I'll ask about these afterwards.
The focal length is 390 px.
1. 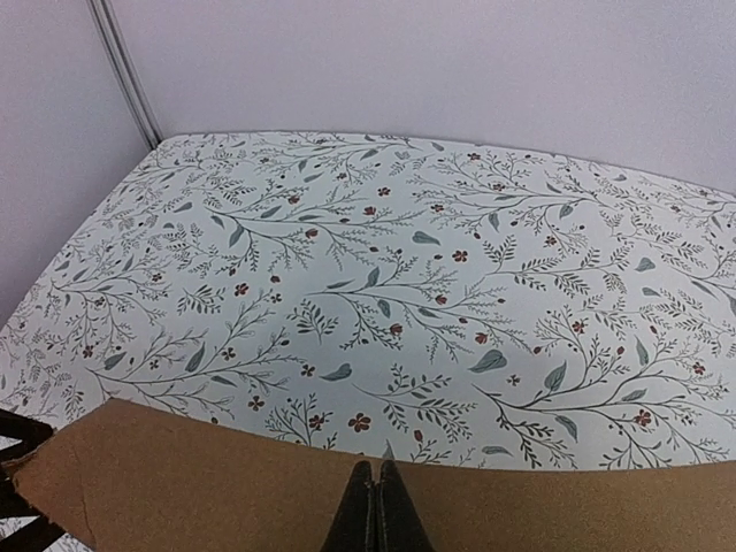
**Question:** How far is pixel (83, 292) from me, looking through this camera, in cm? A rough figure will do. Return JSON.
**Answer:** {"value_cm": 44}

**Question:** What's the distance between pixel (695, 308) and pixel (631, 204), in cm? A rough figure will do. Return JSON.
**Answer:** {"value_cm": 17}

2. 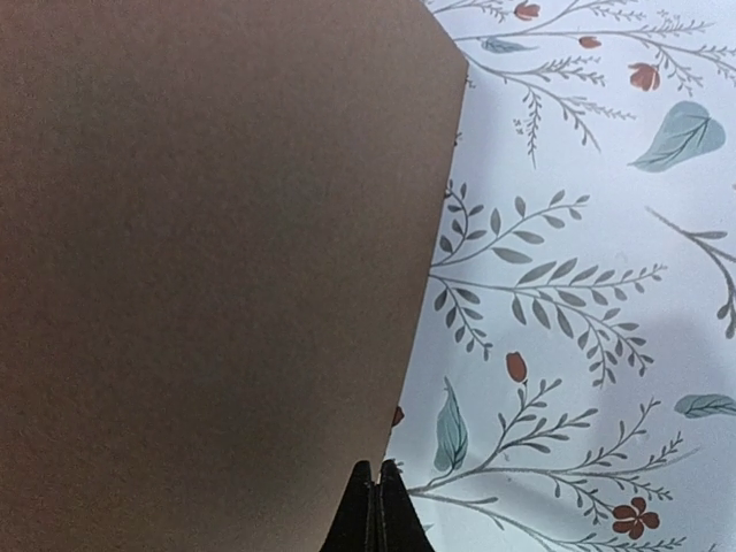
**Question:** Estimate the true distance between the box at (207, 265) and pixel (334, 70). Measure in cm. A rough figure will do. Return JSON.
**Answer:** {"value_cm": 5}

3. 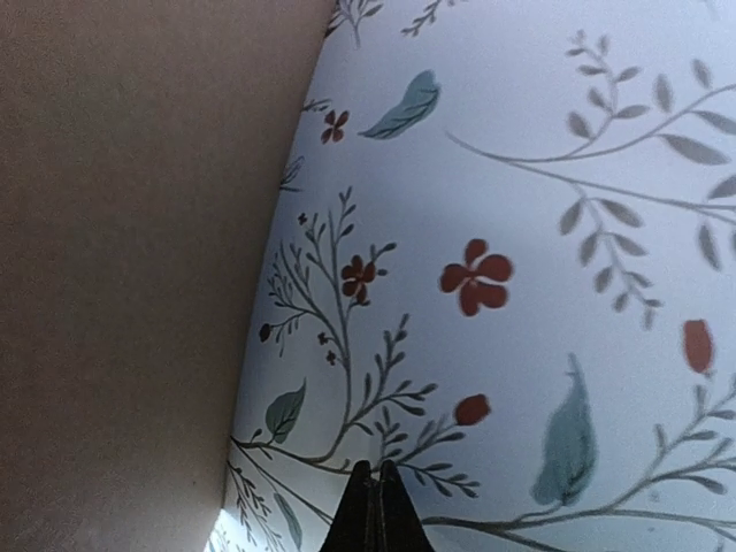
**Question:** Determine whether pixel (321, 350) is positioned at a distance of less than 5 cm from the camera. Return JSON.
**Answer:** {"value": false}

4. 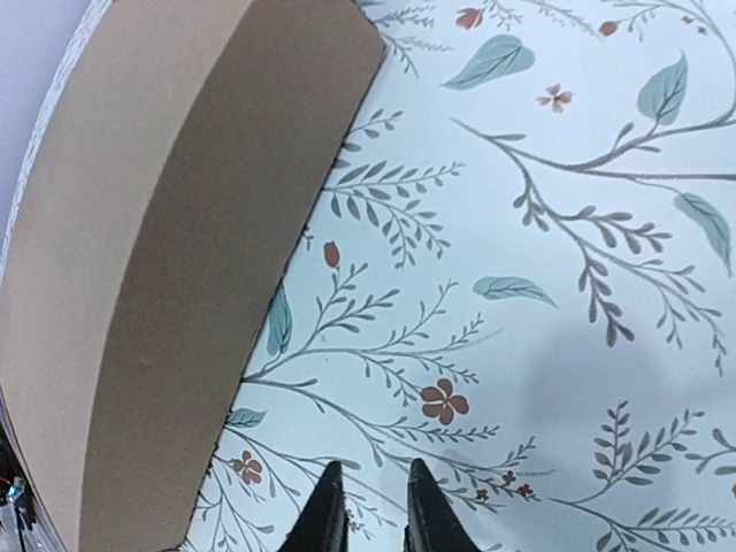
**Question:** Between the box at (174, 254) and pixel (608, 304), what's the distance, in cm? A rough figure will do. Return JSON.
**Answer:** {"value_cm": 12}

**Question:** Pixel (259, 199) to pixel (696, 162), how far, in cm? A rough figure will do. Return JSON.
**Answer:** {"value_cm": 14}

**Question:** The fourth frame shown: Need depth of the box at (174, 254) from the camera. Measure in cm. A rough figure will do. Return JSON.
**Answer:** {"value_cm": 10}

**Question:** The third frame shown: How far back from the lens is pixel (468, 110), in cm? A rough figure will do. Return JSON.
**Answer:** {"value_cm": 9}

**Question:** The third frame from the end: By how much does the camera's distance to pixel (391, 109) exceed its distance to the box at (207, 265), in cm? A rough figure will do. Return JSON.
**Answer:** {"value_cm": 4}

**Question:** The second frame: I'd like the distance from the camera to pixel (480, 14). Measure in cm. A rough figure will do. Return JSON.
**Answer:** {"value_cm": 14}

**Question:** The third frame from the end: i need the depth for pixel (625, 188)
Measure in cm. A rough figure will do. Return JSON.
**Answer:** {"value_cm": 10}

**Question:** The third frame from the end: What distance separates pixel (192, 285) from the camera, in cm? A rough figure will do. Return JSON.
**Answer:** {"value_cm": 6}

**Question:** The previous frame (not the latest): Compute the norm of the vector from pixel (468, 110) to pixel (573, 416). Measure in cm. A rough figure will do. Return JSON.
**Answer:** {"value_cm": 7}

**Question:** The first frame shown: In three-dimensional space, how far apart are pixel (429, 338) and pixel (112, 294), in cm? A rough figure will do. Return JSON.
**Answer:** {"value_cm": 39}

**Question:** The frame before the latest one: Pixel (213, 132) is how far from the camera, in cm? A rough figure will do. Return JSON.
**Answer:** {"value_cm": 9}

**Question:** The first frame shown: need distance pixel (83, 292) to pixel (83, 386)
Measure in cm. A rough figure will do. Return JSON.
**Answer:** {"value_cm": 16}

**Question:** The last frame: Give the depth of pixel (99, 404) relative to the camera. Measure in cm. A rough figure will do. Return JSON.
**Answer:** {"value_cm": 10}

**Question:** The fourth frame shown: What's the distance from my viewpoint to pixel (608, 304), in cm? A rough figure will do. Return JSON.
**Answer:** {"value_cm": 9}

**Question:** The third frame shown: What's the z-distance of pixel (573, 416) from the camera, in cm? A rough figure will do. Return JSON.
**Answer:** {"value_cm": 7}

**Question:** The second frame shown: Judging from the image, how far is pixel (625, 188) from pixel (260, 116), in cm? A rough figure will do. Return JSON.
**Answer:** {"value_cm": 10}

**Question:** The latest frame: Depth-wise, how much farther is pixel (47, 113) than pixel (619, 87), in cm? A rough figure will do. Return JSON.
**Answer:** {"value_cm": 29}

